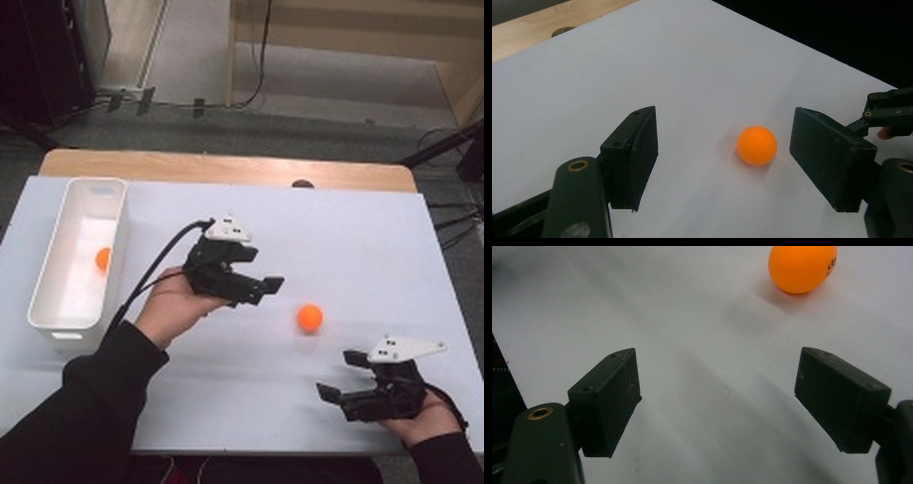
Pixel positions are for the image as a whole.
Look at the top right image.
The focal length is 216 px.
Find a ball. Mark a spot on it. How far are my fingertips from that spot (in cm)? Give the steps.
Where the fingertips would meet: pixel (721, 123), depth ≈ 11.2 cm
Ball: pixel (757, 146), depth ≈ 20.2 cm
Forward = object depth - fingertip depth = 20.2 - 11.2 = 9.0 cm
Right of the fingertips ≈ 4.2 cm
Down from the fingertips ≈ 2.4 cm
Straight-line distance = √(forward² + right² + down²) = √(9.0² + 4.2² + 2.4²) = 10.2 cm
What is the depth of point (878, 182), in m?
0.065
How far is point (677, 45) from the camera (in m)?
0.325
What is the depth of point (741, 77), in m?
0.309
